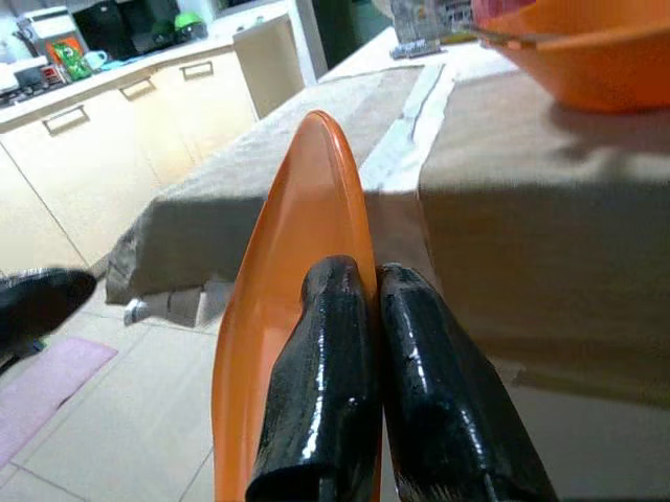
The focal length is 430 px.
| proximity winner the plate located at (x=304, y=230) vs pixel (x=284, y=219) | the plate located at (x=304, y=230) |
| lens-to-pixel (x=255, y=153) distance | 39.8 centimeters |
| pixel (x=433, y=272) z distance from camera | 29.3 centimeters |
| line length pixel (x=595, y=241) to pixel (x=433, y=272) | 10.0 centimeters |
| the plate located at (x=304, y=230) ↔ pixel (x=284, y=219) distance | 3.1 centimeters |
